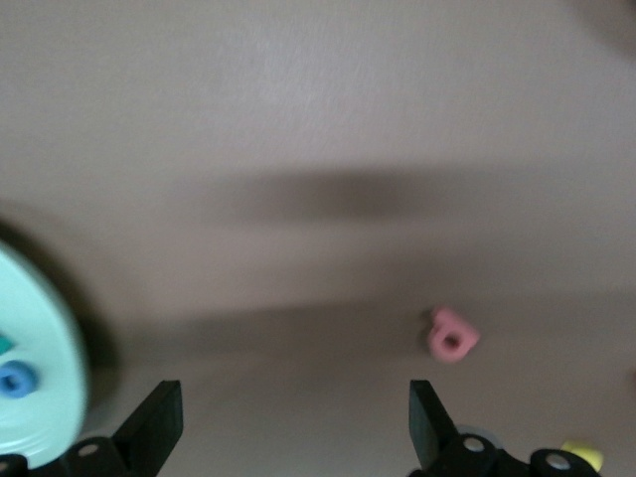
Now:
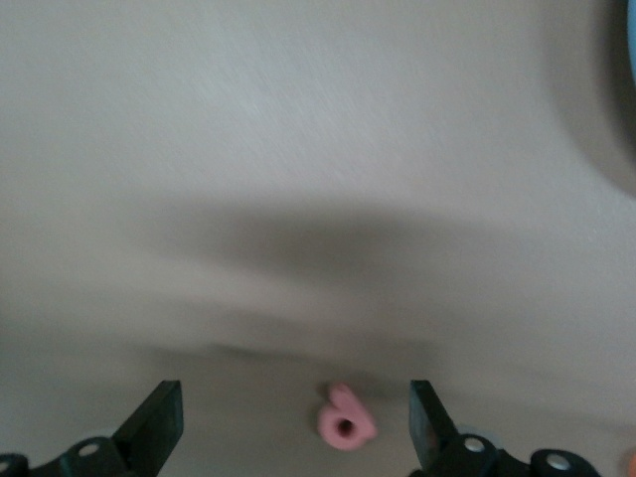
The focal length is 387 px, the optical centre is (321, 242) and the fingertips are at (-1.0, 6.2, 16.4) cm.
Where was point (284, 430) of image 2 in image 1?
[400, 358]
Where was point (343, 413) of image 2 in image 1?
[448, 331]
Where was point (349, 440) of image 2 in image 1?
[457, 352]
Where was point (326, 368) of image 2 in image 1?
[425, 297]
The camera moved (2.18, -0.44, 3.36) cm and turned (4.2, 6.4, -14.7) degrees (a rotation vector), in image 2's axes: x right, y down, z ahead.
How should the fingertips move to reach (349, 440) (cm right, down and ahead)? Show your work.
Match in image 1: (457, 352)
Lens distortion: small
Corrected for the turn = (457, 352) rotated by (-4.2, -6.4, 14.7) degrees = (378, 405)
Shift in y = 405 - 440 = -35 px
Pixels from centre = 405 - 242 = 163 px
Depth = (focal length * move down - pixels from centre * move ahead) / shift = (387 * (-0.44) - 163 * 3.36) / (-35) = (-170.28 - 547.68) / (-35) = -717.96 / (-35) = 20.5 cm
Right of the camera = (x - centre x) * depth / focal length = (349 - 321) * 20.5 / 387 = 1.5 cm
Down from the camera = (y - centre y) * depth / focal length = (440 - 242) * 20.5 / 387 = 10.5 cm
From the fingertips = (right, down, depth) - fingertips = (1.5, 10.5, 20.5) - (-1.0, 6.2, 16.4) = (2.5, 4.3, 4.1) cm
Would closing now pinch that exact spot? no
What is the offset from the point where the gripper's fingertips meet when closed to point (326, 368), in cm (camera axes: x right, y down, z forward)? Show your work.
Match in image 1: (425, 297)
Lens distortion: small
Corrected for the turn = (425, 297) rotated by (-4.2, -6.4, 14.7) degrees = (361, 344)
Shift in x = 361 - 326 = 35 px
Pixels from centre = 361 - 321 = 40 px
Depth = (focal length * move right - pixels from centre * move ahead) / shift = (387 * 2.18 - 40 * 3.36) / 35 = (843.66 - 134.4) / 35 = 709.26 / 35 = 20.3 cm
Right of the camera = (x - centre x) * depth / focal length = (326 - 321) * 20.3 / 387 = 0.3 cm
Down from the camera = (y - centre y) * depth / focal length = (368 - 242) * 20.3 / 387 = 6.6 cm
From the fingertips = (right, down, depth) - fingertips = (0.3, 6.6, 20.3) - (-1.0, 6.2, 16.4) = (1.3, 0.4, 3.9) cm
Would closing now pinch that exact spot? no
